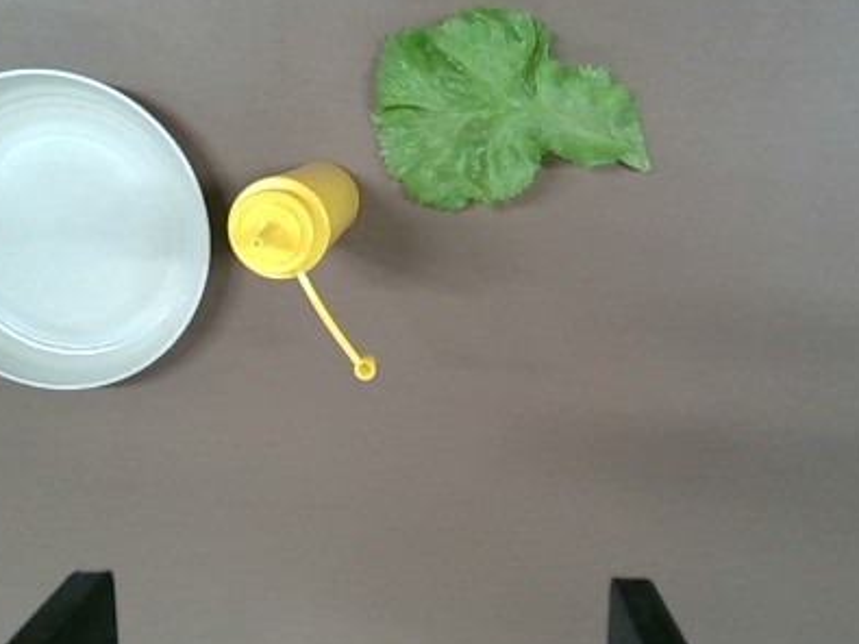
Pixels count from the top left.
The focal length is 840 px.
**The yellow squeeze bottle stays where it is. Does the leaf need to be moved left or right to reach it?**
Left.

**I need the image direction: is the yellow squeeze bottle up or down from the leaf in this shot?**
Down.

